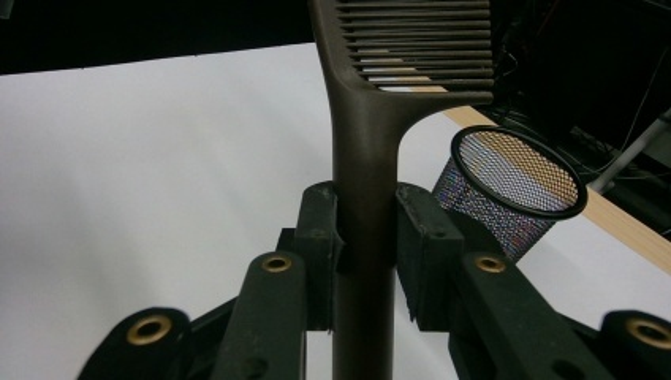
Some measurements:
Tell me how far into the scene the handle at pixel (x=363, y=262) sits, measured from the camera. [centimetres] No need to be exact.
approximately 9 cm
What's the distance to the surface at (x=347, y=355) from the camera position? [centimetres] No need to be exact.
approximately 9 cm
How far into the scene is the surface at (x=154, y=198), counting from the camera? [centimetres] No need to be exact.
approximately 28 cm
